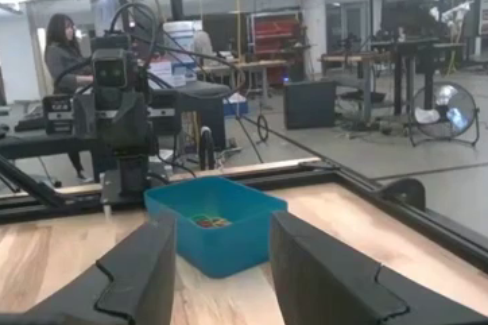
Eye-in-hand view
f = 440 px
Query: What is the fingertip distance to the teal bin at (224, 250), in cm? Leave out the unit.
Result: 41
